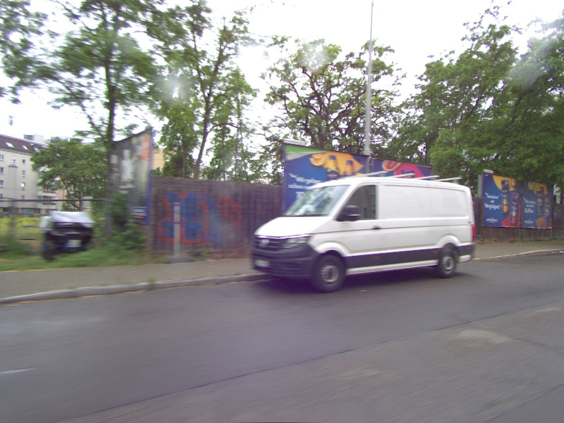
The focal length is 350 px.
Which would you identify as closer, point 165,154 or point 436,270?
point 436,270

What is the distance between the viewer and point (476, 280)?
25.6ft

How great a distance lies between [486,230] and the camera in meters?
18.0

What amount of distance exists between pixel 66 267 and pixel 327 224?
20.6 feet

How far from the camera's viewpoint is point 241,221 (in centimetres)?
1088

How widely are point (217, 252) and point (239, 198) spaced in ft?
5.71

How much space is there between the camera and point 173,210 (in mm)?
9818

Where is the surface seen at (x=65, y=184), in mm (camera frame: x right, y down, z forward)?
(-45289, -5490, 72032)

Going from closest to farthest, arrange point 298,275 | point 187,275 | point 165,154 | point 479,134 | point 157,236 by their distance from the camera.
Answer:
point 298,275, point 187,275, point 157,236, point 479,134, point 165,154

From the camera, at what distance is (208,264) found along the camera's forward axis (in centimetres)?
907

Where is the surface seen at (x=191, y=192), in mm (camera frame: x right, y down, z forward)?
(-2645, -518, 10051)

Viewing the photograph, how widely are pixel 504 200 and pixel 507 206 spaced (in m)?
0.43

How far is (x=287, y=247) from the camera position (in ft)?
21.5

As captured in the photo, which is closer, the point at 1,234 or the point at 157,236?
the point at 157,236

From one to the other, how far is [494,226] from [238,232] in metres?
14.6

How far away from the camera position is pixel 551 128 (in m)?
18.0

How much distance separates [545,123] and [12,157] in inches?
3604

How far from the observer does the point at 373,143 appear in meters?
40.7

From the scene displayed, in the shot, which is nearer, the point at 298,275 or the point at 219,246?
the point at 298,275

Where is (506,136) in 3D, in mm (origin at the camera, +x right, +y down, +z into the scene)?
(12128, -3882, 18917)

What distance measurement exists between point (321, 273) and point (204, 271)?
294 centimetres

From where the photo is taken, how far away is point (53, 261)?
8.82 meters

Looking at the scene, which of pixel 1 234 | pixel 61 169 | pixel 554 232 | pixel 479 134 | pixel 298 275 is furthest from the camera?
pixel 61 169
